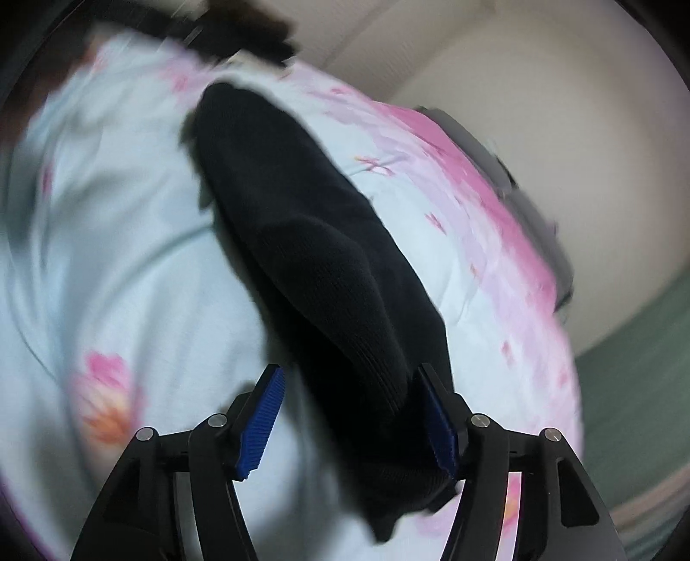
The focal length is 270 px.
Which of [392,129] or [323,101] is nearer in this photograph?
[323,101]

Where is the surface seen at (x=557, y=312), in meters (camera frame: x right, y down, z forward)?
(1.779, 0.134, 1.752)

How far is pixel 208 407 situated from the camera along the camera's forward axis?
0.102 metres

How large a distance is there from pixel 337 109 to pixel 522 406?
0.712 metres

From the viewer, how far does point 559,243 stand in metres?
1.637

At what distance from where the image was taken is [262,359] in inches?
5.46

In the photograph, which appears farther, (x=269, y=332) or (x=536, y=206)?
(x=536, y=206)

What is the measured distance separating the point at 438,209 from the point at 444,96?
7.113ft

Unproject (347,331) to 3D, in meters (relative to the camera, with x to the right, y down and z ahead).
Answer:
(0.000, 0.015, 0.118)

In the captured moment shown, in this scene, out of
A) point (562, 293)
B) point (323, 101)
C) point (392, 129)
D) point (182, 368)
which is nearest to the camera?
point (182, 368)

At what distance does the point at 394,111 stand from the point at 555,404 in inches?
61.27

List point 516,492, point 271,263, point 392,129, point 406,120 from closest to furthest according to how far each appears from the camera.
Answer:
point 271,263
point 516,492
point 392,129
point 406,120

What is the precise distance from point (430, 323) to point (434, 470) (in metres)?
0.099

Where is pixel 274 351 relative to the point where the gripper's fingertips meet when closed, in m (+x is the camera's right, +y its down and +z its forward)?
(-0.043, -0.006, 0.017)

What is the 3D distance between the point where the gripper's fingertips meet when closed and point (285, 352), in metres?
0.043

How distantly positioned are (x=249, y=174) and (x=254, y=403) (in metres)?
0.168

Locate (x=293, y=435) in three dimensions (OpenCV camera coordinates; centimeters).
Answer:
(-2.9, 7.4, 12.6)

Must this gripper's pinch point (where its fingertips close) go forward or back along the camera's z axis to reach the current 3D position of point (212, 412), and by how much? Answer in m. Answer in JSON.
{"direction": "back", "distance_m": 0.027}

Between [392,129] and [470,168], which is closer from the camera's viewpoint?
[392,129]

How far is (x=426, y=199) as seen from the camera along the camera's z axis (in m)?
0.446

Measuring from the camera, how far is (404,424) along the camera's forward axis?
0.345ft

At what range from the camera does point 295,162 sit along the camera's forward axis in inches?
8.46

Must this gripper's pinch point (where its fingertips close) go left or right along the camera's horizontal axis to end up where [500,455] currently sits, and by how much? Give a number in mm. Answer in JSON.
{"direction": "right", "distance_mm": 40}

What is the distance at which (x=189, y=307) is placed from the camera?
0.390 feet

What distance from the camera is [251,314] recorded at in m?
0.147

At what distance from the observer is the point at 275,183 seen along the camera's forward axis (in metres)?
0.188

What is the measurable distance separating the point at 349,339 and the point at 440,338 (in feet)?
0.278
